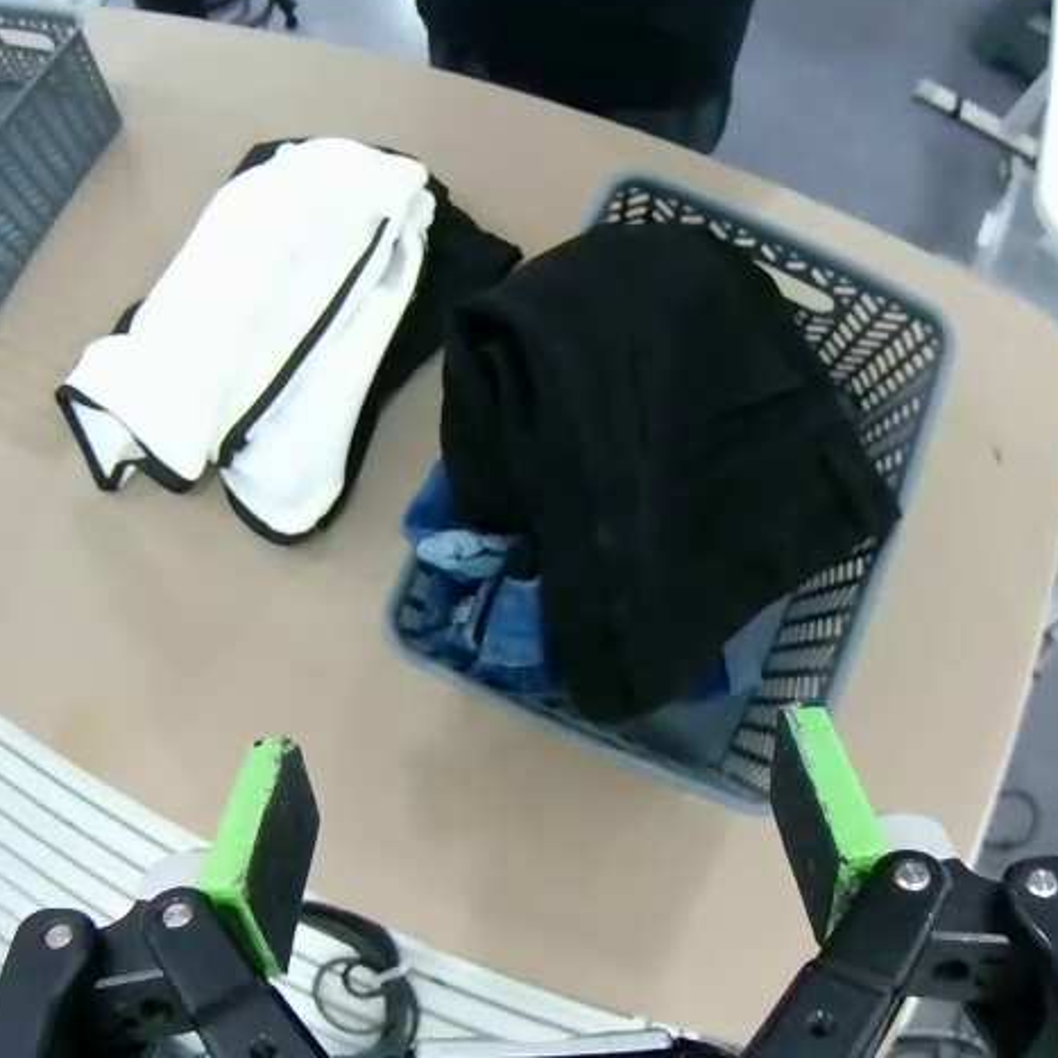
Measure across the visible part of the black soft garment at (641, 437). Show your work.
Physical span: about 19.8 cm
Edge pixels: (533, 260), (750, 616)
Span in the image = sqrt((750 - 533)^2 + (616 - 260)^2) = 417 px
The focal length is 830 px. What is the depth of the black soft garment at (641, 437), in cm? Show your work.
Depth = focal length * physical span / span in the image = 830 * 19.8 / 417 = 39.4 cm
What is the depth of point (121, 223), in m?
0.554
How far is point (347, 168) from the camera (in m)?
0.475
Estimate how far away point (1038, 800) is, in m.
1.398
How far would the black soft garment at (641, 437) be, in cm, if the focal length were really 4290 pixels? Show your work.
Depth = focal length * physical span / span in the image = 4290 * 19.8 / 417 = 203.7 cm
